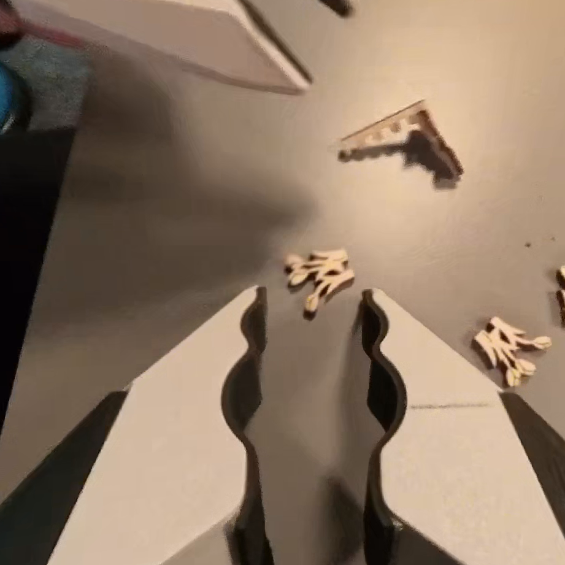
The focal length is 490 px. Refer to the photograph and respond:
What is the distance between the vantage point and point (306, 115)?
18.0 cm

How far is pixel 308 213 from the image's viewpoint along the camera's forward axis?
0.548ft

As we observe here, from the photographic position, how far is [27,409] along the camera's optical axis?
14.9 centimetres

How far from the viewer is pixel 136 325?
0.514 feet

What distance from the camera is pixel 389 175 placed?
6.71 inches

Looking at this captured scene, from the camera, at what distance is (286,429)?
0.143 metres

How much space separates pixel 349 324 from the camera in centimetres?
15.3

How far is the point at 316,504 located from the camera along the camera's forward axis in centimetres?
13.5

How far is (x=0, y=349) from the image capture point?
24.1cm

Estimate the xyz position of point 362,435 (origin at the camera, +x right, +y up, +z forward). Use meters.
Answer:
(0.024, -0.046, 0.141)
